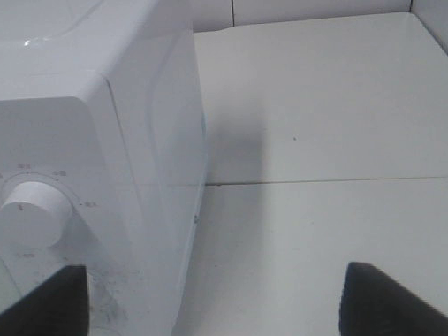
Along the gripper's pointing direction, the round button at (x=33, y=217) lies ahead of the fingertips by 13 cm.
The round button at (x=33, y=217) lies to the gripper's left.
